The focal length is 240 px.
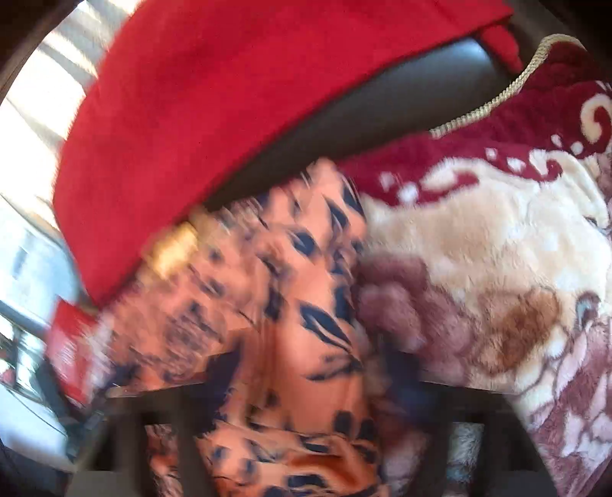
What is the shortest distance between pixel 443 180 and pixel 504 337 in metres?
0.160

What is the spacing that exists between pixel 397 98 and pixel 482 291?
0.833 feet

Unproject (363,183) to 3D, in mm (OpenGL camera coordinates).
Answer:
(60, 94, -247)

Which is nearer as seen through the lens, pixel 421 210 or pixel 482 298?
pixel 482 298

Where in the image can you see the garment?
(306, 298)

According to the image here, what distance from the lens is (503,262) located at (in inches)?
5.13

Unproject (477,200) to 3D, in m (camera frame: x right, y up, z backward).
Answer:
(0.152, 0.060, -0.167)

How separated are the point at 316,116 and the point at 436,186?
0.585ft

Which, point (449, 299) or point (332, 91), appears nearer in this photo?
point (449, 299)

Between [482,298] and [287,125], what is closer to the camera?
[482,298]

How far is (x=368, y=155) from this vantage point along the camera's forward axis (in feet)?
0.884

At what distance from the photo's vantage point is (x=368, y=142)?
0.270 m

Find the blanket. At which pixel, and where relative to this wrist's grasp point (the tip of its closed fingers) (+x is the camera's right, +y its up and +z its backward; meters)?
(497,237), offset (0.149, 0.060, -0.013)

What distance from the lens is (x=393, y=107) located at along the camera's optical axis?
23.7 cm

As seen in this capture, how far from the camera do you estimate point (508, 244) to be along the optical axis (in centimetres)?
13.4

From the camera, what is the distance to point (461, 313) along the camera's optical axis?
13.0cm

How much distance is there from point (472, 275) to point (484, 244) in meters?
0.032

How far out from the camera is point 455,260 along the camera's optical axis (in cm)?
15.2

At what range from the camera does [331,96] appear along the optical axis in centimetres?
24.1
